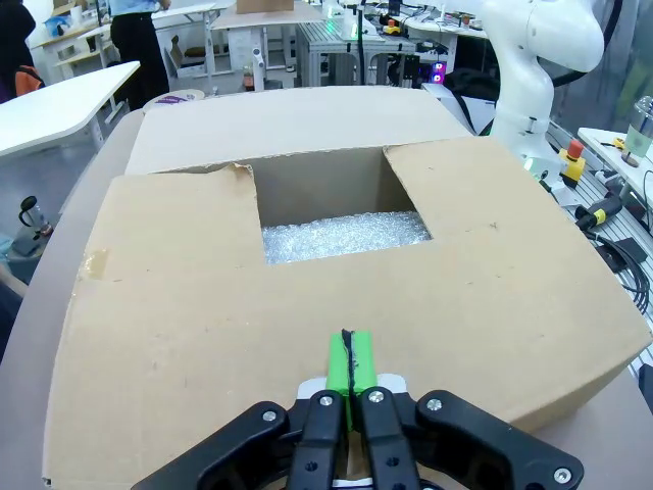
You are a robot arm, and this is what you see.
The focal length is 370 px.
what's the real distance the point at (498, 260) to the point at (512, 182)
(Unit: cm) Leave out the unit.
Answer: 10.9
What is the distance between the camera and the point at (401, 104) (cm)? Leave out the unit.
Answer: 38.1
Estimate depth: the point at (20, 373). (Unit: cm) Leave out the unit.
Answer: 24.3
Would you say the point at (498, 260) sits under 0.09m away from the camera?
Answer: No.
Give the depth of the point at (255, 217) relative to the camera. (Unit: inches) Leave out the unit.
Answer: 9.9
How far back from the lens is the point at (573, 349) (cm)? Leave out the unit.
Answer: 16.0
